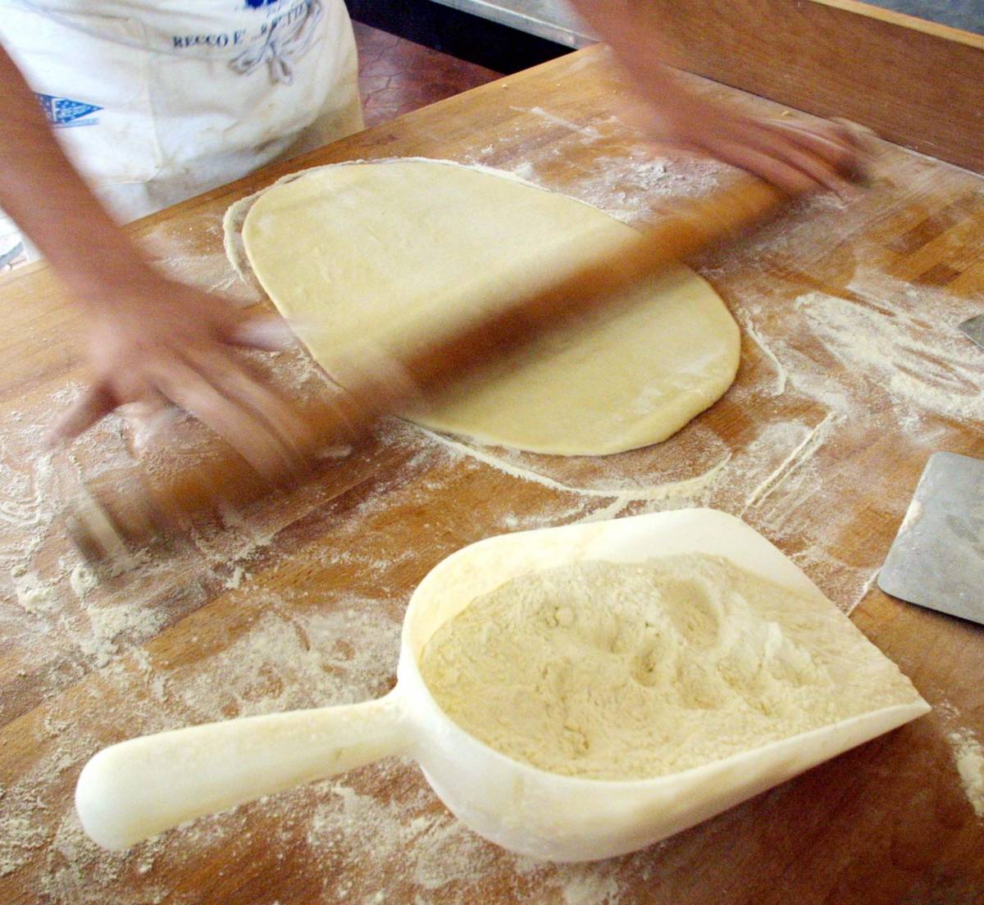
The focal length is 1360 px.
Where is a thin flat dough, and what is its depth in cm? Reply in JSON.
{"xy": [471, 262], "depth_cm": 89.8}
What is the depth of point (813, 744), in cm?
54.2
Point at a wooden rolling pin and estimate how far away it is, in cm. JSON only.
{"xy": [405, 378], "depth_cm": 71.7}
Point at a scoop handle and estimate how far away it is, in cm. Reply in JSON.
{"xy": [228, 766], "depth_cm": 49.5}
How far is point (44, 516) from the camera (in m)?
0.717
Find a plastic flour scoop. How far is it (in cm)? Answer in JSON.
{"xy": [459, 757], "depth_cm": 51.7}
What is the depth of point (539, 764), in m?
0.516
